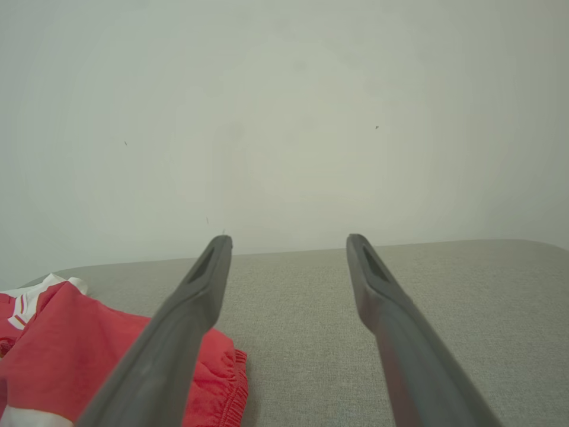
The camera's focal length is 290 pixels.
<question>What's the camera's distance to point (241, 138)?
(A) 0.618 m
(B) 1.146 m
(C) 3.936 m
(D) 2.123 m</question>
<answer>(A)</answer>
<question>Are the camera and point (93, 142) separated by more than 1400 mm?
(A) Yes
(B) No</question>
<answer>(B)</answer>
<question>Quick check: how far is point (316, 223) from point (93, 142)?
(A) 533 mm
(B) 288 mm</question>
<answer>(A)</answer>
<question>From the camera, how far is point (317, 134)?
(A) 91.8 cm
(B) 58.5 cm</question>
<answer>(B)</answer>
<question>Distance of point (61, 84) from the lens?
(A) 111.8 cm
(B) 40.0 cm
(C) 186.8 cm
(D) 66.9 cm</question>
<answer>(D)</answer>
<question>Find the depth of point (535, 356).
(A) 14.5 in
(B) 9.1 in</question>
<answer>(B)</answer>
